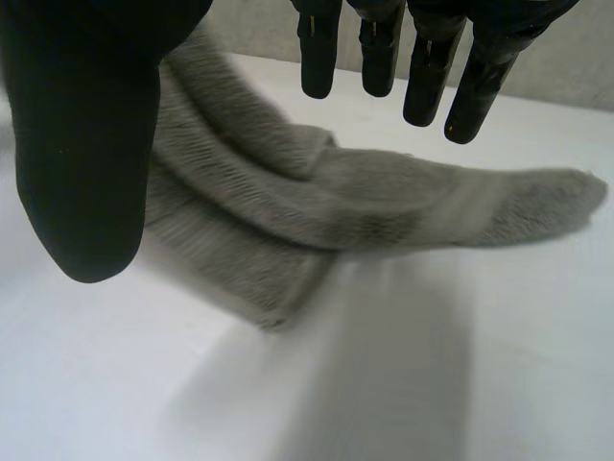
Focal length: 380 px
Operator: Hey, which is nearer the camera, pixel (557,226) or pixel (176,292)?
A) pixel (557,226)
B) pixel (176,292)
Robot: B
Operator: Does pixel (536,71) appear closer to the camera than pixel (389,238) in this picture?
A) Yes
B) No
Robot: B
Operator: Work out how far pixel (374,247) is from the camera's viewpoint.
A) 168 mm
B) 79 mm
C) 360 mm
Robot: C
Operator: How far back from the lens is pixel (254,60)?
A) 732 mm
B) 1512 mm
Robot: A
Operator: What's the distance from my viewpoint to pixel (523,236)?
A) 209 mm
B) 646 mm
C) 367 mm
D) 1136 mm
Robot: C
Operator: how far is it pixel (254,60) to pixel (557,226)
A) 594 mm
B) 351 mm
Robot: A
